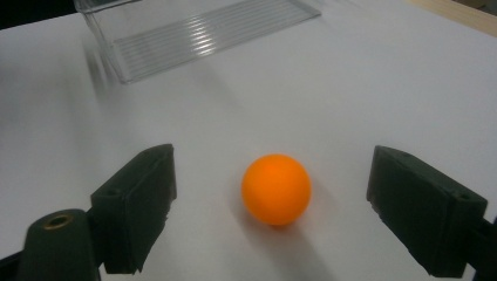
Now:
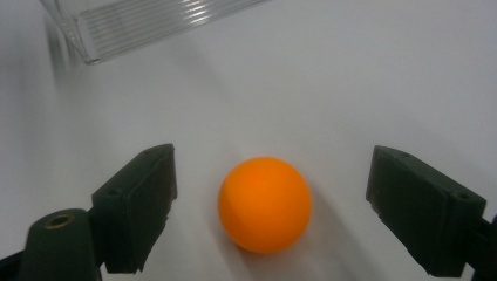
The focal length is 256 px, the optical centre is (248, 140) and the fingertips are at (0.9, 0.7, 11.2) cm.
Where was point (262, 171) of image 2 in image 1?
[275, 164]
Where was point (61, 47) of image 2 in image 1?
[99, 69]
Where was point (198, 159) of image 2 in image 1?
[219, 160]
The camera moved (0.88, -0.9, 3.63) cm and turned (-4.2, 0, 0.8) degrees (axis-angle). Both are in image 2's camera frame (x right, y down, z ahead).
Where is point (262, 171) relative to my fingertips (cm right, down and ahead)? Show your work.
Match in image 1: (275, 164)
Lens distortion: small
Corrected for the turn = (275, 164) rotated by (4.2, 0, -0.8) degrees = (275, 145)
Disparity in y = 145 - 171 = -26 px
Pixels from centre = 145 - 140 = 5 px
Depth = (focal length * move down - pixels from centre * move ahead) / disparity = (256 * (-0.9) - 5 * 3.63) / (-26) = (-230.4 - 18.15) / (-26) = -248.55 / (-26) = 9.6 cm
Right of the camera = (x - centre x) * depth / focal length = (262 - 248) * 9.6 / 256 = 0.5 cm
Down from the camera = (y - centre y) * depth / focal length = (171 - 140) * 9.6 / 256 = 1.2 cm
From the fingertips = (right, down, depth) - fingertips = (0.5, 1.2, 9.6) - (0.9, 0.7, 11.2) = (-0.4, 0.5, -1.6) cm
If I closed now, would that point be between the fingertips? yes
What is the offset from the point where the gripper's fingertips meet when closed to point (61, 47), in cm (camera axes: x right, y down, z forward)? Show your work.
Match in image 1: (99, 69)
Lens distortion: small
Corrected for the turn = (99, 69) rotated by (4.2, 0, -0.8) degrees = (94, 50)
Disparity in x = 94 - 61 = 33 px
Pixels from centre = 94 - 248 = -154 px
Depth = (focal length * move right - pixels from centre * move ahead) / disparity = (256 * 0.88 - (-154) * 3.63) / 33 = (225.28 - (-559.02)) / 33 = 784.3 / 33 = 23.8 cm
Right of the camera ~ -17.6 cm
Down from the camera ~ -8.8 cm
From the fingertips = (right, down, depth) - fingertips = (-17.6, -8.8, 23.8) - (0.9, 0.7, 11.2) = (-18.5, -9.5, 12.6) cm
If I closed now, would that point be between the fingertips? no
